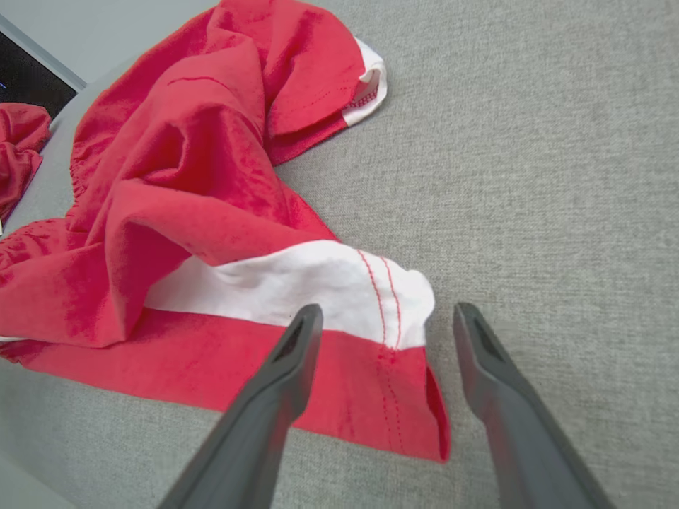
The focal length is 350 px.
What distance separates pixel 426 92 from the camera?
0.170 meters

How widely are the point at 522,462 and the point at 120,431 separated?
20.1 centimetres

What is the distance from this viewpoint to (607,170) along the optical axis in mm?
112

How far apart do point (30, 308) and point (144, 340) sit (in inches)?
2.61

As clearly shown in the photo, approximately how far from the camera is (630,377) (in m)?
0.086

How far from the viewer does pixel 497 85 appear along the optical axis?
0.151 metres

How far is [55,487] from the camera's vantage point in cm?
19.2

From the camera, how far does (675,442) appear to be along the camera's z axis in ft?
0.249

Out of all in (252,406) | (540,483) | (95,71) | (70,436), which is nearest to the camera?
(540,483)

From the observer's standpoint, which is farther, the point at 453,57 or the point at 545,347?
the point at 453,57

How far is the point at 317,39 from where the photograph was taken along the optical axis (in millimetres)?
199

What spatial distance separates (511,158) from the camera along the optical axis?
131mm

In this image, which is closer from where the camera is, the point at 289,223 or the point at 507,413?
the point at 507,413

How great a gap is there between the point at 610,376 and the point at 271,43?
0.221 meters

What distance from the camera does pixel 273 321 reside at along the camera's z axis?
5.95 inches

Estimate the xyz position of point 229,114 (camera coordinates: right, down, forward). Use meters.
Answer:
(-0.045, -0.057, 0.154)

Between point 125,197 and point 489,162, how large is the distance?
137 millimetres

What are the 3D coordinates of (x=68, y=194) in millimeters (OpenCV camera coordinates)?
(-237, -52, 334)

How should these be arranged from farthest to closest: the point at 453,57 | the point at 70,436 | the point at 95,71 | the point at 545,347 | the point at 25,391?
the point at 95,71, the point at 25,391, the point at 70,436, the point at 453,57, the point at 545,347

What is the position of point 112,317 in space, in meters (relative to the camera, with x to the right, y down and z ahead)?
(-0.121, 0.034, 0.198)

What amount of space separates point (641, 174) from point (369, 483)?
13.9 centimetres

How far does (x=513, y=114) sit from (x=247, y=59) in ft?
0.448

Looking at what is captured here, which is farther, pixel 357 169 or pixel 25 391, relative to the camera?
pixel 25 391
